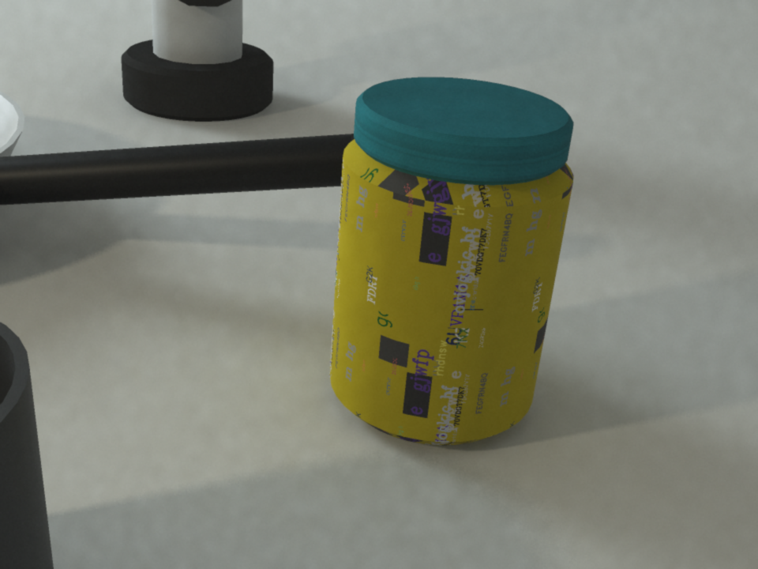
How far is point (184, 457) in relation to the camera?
304mm

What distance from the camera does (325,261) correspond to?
1.456 feet

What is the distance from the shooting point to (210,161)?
0.386 meters

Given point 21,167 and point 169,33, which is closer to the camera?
point 21,167

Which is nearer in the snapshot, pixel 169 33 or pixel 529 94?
pixel 529 94

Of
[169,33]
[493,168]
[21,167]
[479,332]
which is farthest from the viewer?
[169,33]

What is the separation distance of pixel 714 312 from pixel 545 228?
0.179 metres

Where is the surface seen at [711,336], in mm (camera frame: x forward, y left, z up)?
(407, -149, -23)

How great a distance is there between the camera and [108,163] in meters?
0.395

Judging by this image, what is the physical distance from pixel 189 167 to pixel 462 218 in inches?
6.25

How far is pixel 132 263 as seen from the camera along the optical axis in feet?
1.399

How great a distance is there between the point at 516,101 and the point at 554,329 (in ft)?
0.425

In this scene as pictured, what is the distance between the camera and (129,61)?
0.622m

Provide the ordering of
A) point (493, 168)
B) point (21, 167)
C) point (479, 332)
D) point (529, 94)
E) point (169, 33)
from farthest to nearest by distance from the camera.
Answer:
point (169, 33) > point (21, 167) > point (529, 94) > point (479, 332) > point (493, 168)

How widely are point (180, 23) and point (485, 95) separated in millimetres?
363

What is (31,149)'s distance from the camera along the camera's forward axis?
1.803ft

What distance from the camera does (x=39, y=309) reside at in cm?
38.3

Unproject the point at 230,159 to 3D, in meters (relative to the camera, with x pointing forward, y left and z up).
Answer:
(0.385, 0.063, 0.053)

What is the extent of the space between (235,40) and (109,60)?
167 mm

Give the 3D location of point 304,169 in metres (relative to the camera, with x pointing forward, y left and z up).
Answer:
(0.380, 0.031, 0.048)

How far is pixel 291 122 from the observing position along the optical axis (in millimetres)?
635

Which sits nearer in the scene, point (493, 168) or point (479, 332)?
point (493, 168)

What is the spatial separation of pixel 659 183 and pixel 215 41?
1.022 feet
